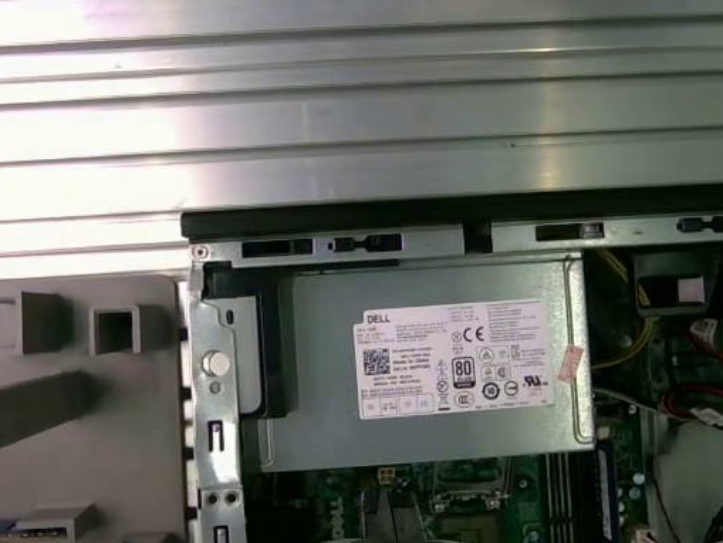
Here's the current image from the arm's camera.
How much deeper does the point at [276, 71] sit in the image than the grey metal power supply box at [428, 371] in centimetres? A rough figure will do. 17 centimetres
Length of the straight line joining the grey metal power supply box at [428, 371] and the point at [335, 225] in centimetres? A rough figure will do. 7 centimetres
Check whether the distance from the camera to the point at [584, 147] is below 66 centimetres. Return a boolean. True
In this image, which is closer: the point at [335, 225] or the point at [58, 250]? The point at [335, 225]
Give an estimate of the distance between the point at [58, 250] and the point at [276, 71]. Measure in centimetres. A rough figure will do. 19 centimetres
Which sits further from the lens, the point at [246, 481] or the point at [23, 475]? The point at [23, 475]
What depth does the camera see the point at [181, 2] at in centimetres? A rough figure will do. 39 centimetres
